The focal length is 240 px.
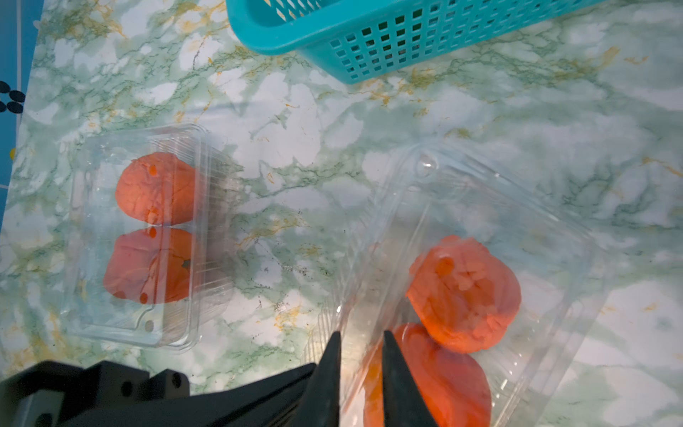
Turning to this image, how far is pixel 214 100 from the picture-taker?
0.28 meters

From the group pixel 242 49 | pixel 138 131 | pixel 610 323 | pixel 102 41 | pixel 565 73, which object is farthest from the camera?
pixel 102 41

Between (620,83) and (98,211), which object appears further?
(98,211)

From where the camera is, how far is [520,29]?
0.20 m

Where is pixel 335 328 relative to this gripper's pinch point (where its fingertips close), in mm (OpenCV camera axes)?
(-17, 51, 121)

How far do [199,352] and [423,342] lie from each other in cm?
23.9

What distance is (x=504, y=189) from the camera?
19.6cm

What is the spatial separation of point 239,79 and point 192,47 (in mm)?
86

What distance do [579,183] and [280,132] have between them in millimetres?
266

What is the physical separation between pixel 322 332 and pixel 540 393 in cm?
17.3

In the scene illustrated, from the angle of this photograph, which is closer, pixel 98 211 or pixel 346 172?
pixel 346 172

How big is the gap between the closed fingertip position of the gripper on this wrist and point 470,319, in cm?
7.9

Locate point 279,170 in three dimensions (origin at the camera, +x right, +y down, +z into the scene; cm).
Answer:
(-7.7, -3.7, 24.7)

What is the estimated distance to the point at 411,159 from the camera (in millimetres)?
216

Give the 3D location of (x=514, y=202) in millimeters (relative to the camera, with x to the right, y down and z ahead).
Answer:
(129, -5, 193)

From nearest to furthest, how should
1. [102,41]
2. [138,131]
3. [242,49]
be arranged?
[242,49], [138,131], [102,41]

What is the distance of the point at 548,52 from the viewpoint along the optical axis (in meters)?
0.20

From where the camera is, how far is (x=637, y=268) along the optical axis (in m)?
0.17

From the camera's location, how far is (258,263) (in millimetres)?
243

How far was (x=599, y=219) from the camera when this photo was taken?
0.587 feet

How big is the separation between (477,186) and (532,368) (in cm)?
13.5

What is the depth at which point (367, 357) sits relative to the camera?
0.682ft

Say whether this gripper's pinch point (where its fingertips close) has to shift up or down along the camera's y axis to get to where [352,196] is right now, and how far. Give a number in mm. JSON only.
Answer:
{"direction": "up", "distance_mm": 62}

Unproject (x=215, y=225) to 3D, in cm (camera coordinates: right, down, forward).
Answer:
(-15.2, 1.7, 26.0)

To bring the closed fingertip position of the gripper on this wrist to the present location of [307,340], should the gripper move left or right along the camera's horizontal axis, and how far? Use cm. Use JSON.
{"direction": "left", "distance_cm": 4.4}

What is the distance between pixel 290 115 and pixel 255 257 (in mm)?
143
